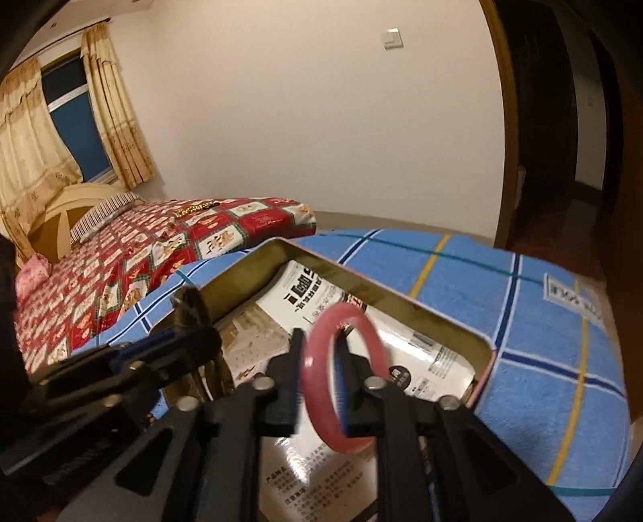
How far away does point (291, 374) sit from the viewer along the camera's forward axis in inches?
3.39

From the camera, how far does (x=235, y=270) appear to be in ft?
0.673

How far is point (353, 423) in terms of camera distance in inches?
2.57

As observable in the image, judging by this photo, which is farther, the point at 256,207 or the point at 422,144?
the point at 422,144

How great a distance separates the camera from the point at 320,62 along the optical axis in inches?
33.81

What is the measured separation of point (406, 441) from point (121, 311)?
1.293 ft

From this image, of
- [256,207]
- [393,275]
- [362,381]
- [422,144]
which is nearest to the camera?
[362,381]

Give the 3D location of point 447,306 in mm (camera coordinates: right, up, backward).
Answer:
(100, -24, -165)

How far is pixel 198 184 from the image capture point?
211.5 cm

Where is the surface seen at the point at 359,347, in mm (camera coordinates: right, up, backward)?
(30, -50, -160)

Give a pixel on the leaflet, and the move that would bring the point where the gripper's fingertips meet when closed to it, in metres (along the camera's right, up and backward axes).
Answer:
(322,289), offset (0.005, 0.024, -0.076)

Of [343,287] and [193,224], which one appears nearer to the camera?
[343,287]

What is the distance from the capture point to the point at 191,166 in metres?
1.936

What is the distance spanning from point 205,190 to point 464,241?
7.731ft

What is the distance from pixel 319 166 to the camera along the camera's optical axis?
1301 millimetres

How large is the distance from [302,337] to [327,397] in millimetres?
32

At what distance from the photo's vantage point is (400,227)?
1.271 metres

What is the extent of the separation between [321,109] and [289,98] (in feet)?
0.698
